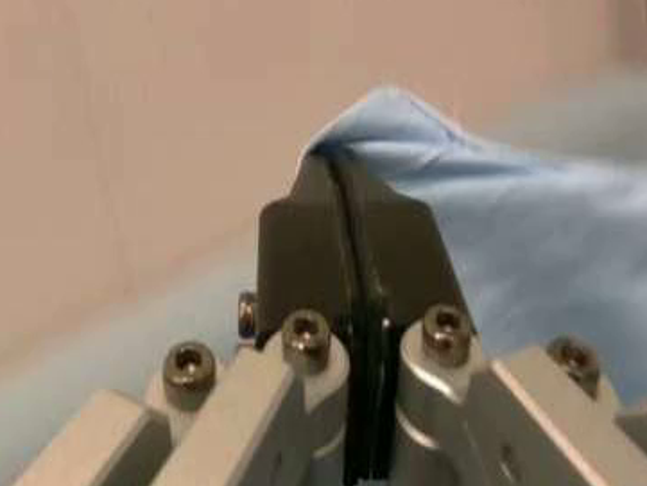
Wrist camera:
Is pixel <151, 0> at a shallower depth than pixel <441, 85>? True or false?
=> true
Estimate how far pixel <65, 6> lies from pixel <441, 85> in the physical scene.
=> 0.365 meters
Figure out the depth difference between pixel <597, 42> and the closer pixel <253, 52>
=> 0.235 meters
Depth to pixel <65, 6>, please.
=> 0.410 meters
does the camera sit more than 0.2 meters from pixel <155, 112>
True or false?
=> true
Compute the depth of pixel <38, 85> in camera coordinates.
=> 0.404 meters
